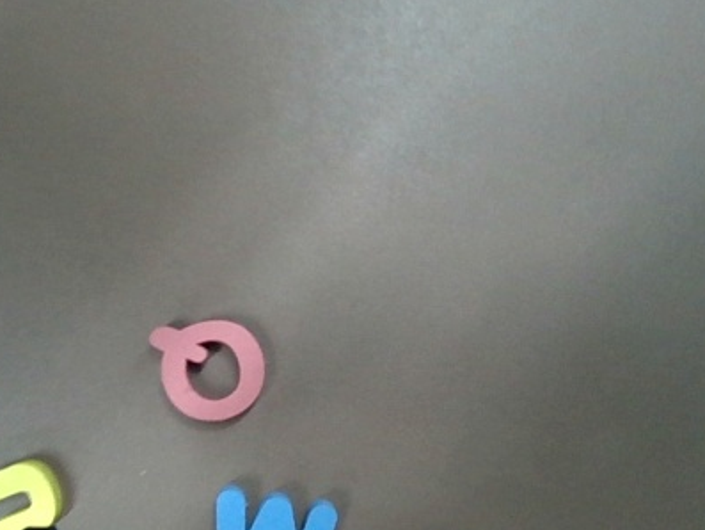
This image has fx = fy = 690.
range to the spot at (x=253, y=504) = 8 inches
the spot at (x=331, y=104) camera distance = 9 inches
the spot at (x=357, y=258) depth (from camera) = 9 inches
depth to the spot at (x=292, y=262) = 9 inches
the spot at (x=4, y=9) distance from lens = 9 inches
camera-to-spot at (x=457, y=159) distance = 9 inches
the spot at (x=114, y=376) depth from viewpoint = 8 inches
